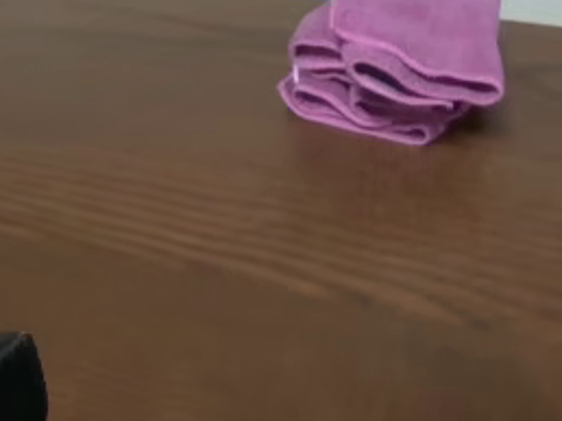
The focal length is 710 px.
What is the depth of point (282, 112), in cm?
47.4
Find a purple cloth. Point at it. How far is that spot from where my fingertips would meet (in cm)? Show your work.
Where the fingertips would meet: pixel (356, 372), depth ≈ 9.5 cm
Purple cloth: pixel (393, 46), depth ≈ 41.3 cm
Ahead = object depth - fingertip depth = 41.3 - 9.5 = 31.8 cm
Right of the fingertips ≈ 1.8 cm
Down from the fingertips ≈ -7.7 cm
Distance = √(ahead² + right² + down²) = √(31.8² + 1.8² + (-7.7)²) = 32.8 cm
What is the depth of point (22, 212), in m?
0.380
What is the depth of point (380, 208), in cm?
39.0
